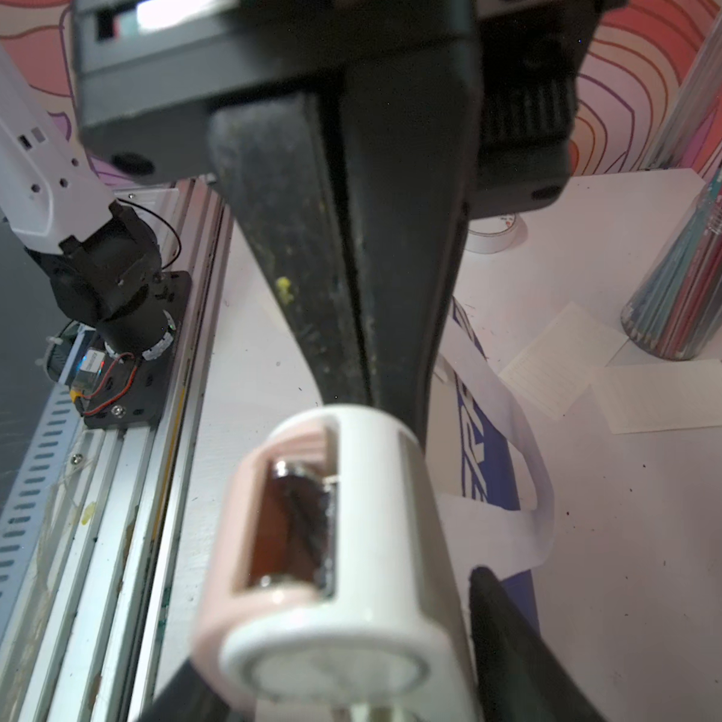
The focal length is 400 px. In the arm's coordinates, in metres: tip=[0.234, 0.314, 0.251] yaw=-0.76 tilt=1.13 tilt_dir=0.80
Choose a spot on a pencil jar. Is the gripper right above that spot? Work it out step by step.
Pencil jar: pixel (715, 281)
Spot straight below the gripper: (364, 663)
Error right in the image: about 0.302 m
Error up in the image: about 0.255 m
Image right, in the arm's axes = (cos(yaw), sin(yaw)) = (cos(-0.76), sin(-0.76)) = (0.725, -0.689)
Image up, in the arm's axes = (-sin(yaw), cos(yaw)) = (0.689, 0.725)
Move = error right * image right + error up * image up = 0.302 * (0.725, -0.689) + 0.255 * (0.689, 0.725) = (0.395, -0.023) m
Goal = tip + move = (0.234, 0.314) + (0.395, -0.023) = (0.629, 0.291) m
Length of the move = sqrt(0.395^2 + (-0.023)^2) = 0.396 m
Lined up (within 0.02 m)? 0.396 >= 0.02, so no
